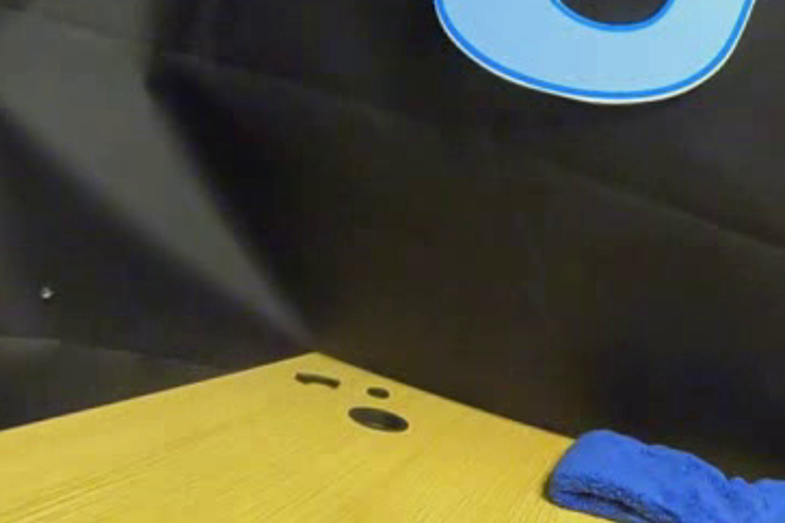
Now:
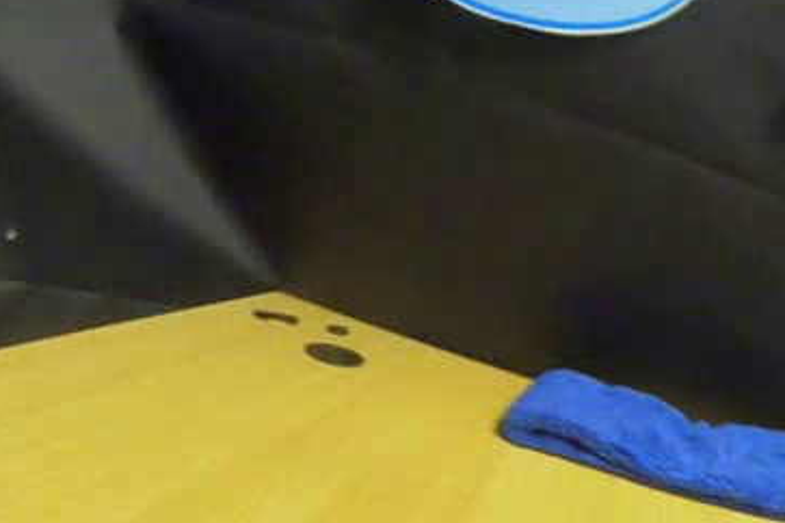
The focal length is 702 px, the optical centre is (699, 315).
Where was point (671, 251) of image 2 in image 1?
[708, 314]
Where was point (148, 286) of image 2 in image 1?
[186, 347]
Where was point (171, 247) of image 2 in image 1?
[208, 308]
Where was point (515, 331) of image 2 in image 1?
[555, 393]
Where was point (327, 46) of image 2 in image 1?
[361, 111]
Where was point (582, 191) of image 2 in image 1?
[620, 256]
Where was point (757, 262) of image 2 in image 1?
out of view
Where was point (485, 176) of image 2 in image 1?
[524, 241]
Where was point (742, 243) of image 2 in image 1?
[777, 304]
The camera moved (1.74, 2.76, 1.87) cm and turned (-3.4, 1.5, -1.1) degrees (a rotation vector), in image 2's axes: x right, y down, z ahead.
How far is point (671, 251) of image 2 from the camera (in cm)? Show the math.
In image 1: (708, 314)
Lens distortion: too large to triangulate
Depth by eye: about 66.9 cm
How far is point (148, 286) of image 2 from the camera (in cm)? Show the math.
In image 1: (186, 347)
Lens distortion: too large to triangulate
Depth by eye: about 58.6 cm
